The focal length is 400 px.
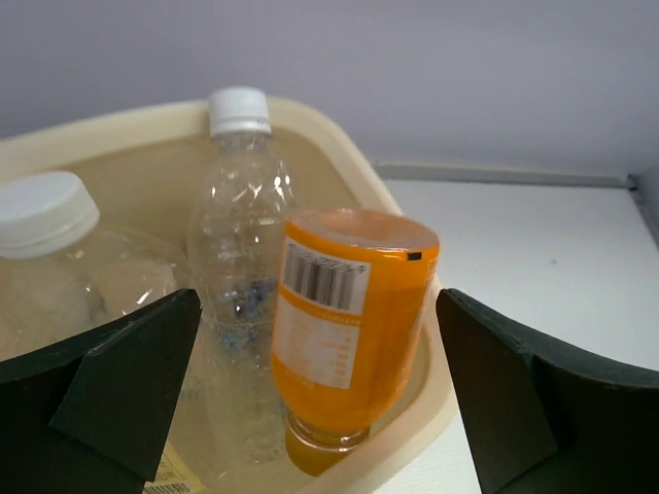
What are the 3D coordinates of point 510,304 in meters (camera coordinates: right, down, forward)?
(0.242, 0.070, 0.547)

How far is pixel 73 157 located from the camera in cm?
18.3

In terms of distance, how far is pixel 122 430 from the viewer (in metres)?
0.098

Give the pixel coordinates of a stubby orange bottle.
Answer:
(350, 329)

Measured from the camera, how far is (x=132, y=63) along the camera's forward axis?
0.395m

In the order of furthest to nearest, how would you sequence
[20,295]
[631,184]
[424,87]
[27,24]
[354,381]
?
1. [631,184]
2. [424,87]
3. [27,24]
4. [20,295]
5. [354,381]

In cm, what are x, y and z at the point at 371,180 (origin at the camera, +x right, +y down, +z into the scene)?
(2.1, -3.9, 22.0)

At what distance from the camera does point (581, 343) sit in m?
0.549

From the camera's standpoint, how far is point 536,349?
0.087 m

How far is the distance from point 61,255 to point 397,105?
16.78 inches

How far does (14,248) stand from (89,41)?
30.3 cm

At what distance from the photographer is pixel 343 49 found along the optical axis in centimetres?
41.7

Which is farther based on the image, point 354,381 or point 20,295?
point 20,295

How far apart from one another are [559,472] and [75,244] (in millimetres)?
181

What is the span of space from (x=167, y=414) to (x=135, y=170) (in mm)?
131

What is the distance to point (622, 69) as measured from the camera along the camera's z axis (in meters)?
0.504

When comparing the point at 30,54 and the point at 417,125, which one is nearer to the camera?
the point at 30,54

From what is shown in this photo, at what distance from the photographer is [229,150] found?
0.216 meters

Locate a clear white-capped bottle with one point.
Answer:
(242, 247)
